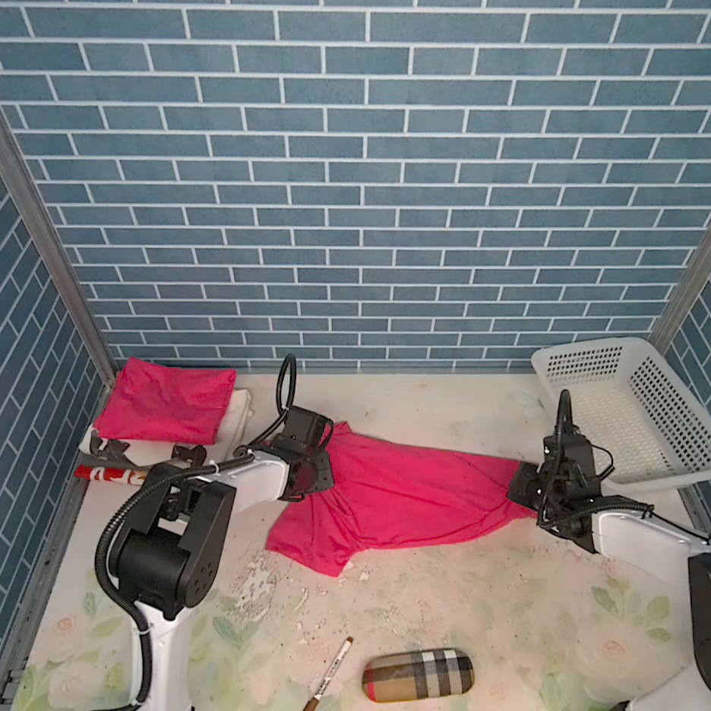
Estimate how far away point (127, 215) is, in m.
0.98
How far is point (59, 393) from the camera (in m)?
1.07
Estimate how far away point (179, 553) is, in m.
0.55
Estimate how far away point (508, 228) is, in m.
1.00
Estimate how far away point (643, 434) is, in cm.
113.2
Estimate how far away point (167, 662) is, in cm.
59.4
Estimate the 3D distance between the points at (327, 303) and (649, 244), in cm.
61.6
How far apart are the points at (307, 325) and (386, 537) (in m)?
0.47
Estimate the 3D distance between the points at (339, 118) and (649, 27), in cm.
44.5
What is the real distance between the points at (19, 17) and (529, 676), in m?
1.18
